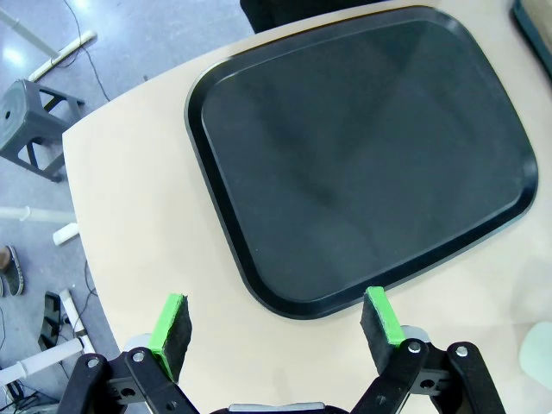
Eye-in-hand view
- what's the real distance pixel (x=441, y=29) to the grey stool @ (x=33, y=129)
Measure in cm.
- 130.2 cm
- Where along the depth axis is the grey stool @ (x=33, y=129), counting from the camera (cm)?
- 92.0 cm
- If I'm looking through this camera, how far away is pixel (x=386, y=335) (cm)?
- 9.8 cm
